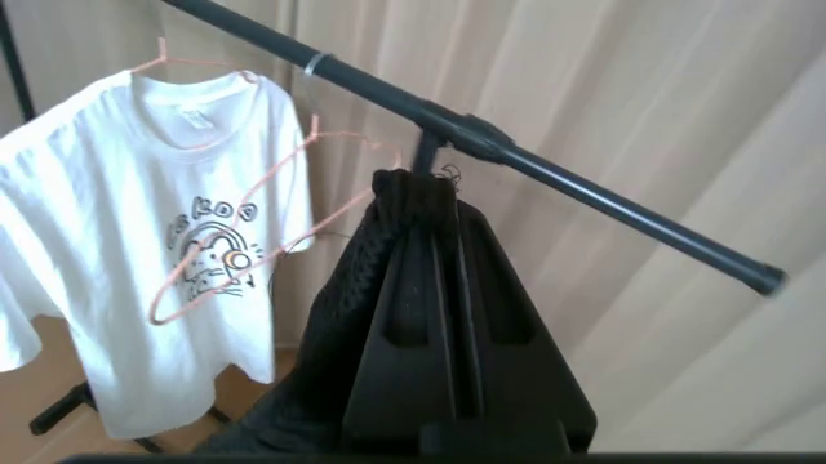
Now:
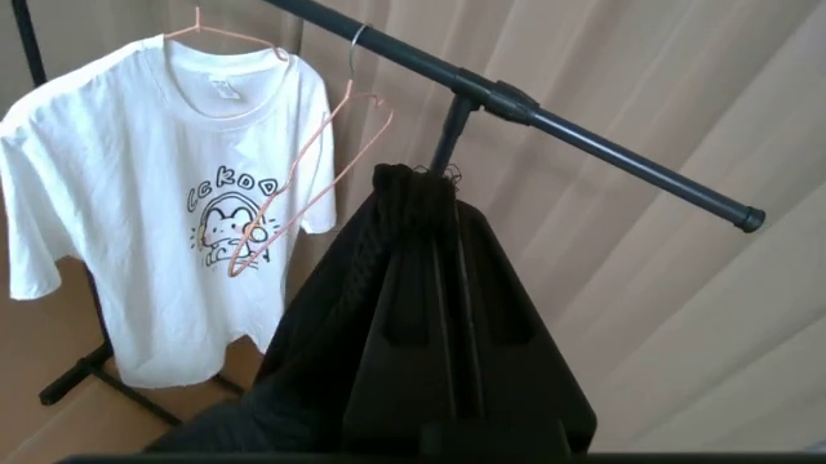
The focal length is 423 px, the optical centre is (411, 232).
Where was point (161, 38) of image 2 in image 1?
[128, 73]
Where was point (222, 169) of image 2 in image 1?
[198, 200]
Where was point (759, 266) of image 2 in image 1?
[794, 316]
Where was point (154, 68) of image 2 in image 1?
[122, 107]
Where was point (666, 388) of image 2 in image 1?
[691, 447]
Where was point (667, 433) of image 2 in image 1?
out of view
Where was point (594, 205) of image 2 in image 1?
[602, 243]
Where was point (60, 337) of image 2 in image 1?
[59, 363]
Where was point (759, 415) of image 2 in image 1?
out of view
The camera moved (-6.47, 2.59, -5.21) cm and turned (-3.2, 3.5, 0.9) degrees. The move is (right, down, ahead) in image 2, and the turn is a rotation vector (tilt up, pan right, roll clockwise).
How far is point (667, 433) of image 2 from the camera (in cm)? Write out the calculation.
In image 1: out of view, so can't triangulate
Estimated depth ≈ 111.0 cm
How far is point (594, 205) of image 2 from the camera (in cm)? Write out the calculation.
In image 1: (602, 243)
Lens distortion: small
Corrected for the turn = (602, 243) rotated by (3.2, -3.5, -0.9) degrees = (572, 217)
Shift in x = 572 - 594 = -22 px
Pixels from centre = 572 - 411 = 161 px
Depth = (focal length · move right - pixels from centre · move ahead) / shift = (423 · (-6.47) - 161 · (-5.21)) / (-22) = (-2736.81 - (-838.81)) / (-22) = -1898 / (-22) = 86.3 cm
